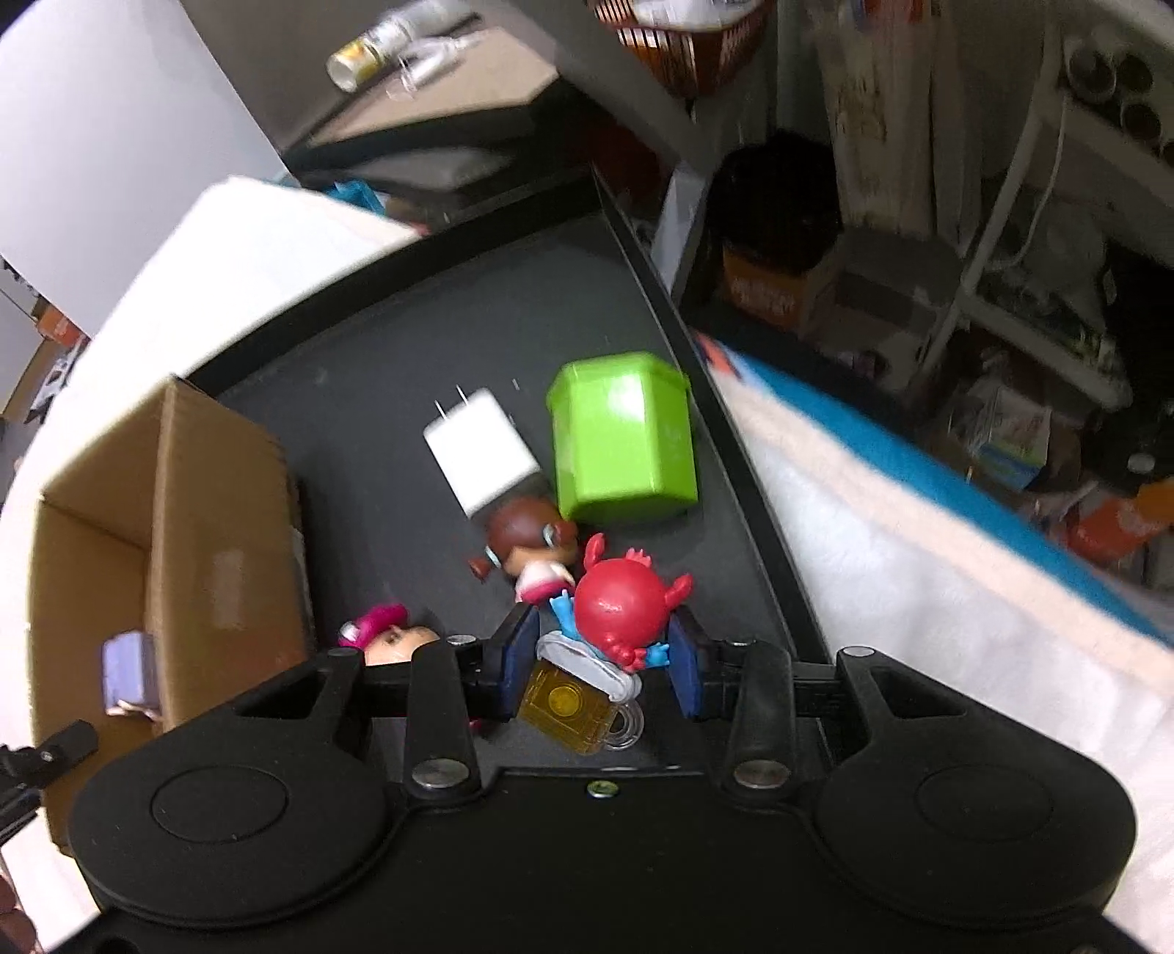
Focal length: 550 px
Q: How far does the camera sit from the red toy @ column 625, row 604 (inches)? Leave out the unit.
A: 5
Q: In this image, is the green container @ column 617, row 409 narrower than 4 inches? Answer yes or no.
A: yes
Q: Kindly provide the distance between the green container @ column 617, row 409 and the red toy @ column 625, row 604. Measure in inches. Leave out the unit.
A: 3
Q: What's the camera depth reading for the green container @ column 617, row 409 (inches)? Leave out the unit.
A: 7
